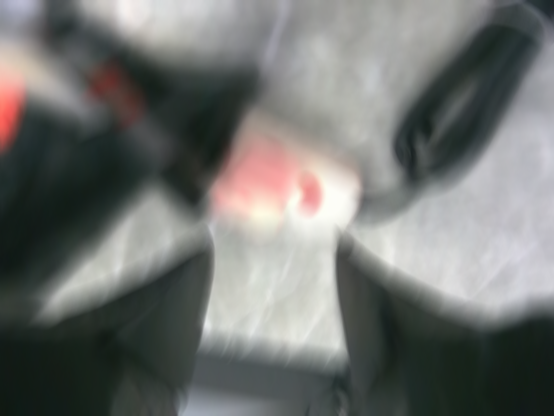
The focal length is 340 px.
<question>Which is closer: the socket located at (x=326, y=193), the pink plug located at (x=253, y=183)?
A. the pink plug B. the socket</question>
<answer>A.</answer>
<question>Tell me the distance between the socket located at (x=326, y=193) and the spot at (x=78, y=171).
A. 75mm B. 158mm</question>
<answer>B.</answer>
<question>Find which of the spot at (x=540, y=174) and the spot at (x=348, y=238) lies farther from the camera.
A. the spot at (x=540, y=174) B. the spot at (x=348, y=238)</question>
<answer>B.</answer>
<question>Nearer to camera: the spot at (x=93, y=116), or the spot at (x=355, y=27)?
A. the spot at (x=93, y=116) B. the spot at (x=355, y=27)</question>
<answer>A.</answer>
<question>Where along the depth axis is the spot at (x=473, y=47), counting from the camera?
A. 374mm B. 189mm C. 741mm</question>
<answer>B.</answer>
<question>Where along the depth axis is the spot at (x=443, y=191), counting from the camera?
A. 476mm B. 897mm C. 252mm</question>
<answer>C.</answer>
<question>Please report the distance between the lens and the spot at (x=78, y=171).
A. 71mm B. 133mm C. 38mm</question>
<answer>B.</answer>
